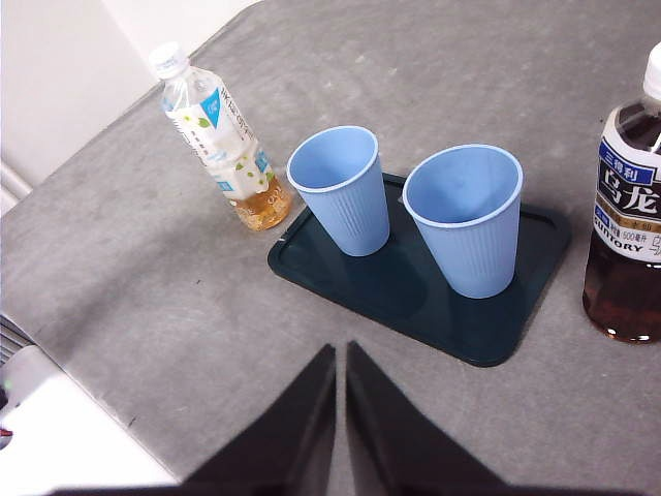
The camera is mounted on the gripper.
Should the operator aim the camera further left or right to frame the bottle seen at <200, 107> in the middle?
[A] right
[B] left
B

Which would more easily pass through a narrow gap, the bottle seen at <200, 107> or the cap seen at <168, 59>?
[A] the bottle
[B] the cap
B

